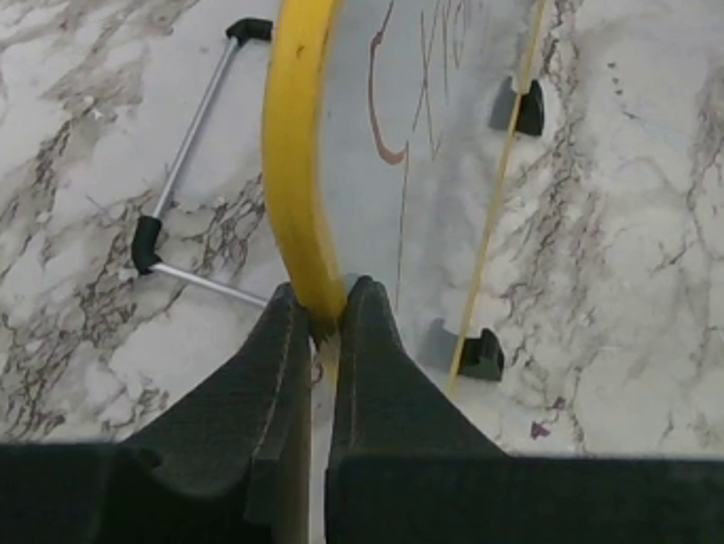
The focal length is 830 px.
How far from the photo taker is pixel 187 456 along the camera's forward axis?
77mm

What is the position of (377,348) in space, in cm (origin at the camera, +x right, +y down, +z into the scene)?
(0.2, 1.0, 11.1)

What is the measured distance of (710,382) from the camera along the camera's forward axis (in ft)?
1.324

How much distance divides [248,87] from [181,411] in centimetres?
34.6

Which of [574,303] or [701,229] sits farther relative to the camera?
[701,229]

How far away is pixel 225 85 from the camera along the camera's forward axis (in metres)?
0.416

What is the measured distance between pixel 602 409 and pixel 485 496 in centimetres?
37.2

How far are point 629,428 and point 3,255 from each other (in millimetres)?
291

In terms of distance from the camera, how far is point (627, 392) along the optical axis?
393 millimetres

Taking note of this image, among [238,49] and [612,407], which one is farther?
[238,49]

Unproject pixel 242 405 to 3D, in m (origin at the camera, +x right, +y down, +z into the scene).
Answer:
(-0.013, 0.014, 0.092)

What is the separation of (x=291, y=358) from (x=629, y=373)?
322mm

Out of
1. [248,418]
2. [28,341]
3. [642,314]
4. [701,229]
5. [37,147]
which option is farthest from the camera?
[701,229]

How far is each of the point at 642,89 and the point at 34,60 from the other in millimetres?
332

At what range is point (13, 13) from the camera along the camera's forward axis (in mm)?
411

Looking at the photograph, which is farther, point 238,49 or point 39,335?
point 238,49

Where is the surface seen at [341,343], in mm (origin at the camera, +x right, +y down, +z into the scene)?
(-3, 10, 118)

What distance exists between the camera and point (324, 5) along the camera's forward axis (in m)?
0.094

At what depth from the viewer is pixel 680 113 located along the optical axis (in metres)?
0.469

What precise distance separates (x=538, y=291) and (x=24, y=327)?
0.234 m

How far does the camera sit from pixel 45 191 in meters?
0.377

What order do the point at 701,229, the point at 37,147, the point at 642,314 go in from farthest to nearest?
the point at 701,229 → the point at 642,314 → the point at 37,147

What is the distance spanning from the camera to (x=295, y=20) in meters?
0.094
